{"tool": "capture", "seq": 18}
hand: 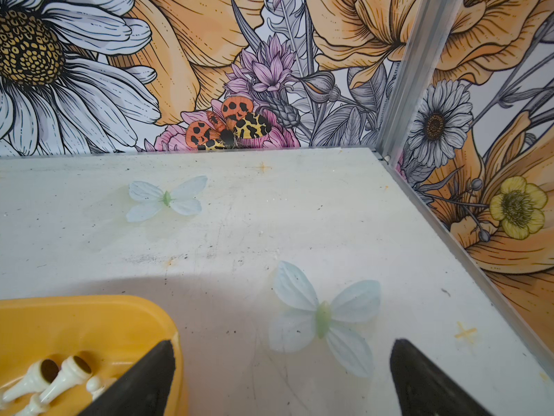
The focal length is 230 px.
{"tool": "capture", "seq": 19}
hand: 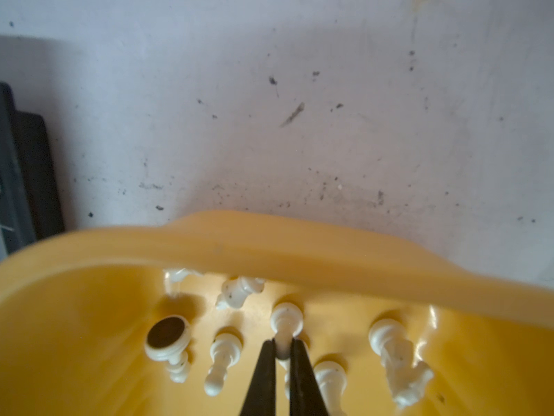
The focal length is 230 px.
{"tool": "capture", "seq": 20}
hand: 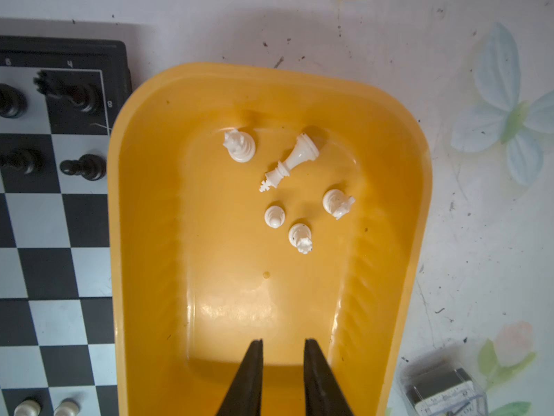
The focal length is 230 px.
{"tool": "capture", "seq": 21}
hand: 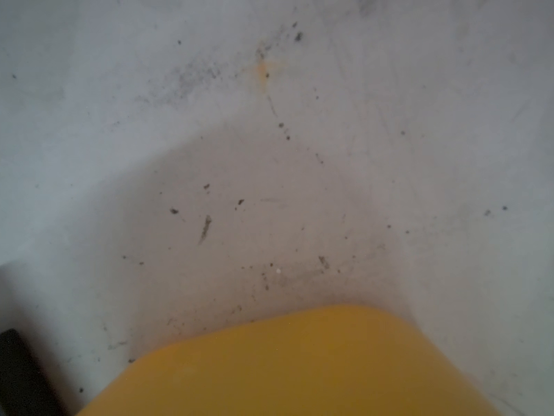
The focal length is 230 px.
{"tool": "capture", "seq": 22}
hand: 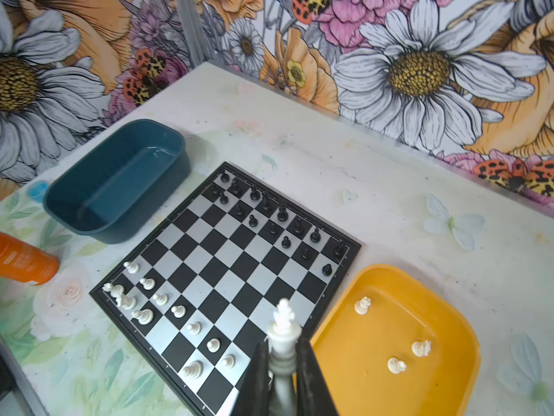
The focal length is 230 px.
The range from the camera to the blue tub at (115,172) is 0.516 m.
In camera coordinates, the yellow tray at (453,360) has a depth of 0.287 m.
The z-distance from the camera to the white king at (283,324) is 0.082 m.
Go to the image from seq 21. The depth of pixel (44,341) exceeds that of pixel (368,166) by 0.022 m.
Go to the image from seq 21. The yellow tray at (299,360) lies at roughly 0.053 m from the camera.
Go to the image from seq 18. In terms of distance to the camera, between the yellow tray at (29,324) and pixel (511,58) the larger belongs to pixel (511,58).
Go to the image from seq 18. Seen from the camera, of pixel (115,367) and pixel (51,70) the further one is pixel (51,70).
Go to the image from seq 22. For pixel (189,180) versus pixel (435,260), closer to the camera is pixel (435,260).
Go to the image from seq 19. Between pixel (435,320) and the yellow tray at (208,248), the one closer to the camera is the yellow tray at (208,248).
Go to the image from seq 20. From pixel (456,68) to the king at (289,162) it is 0.141 m.
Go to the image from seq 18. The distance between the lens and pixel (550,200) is 0.227 m.
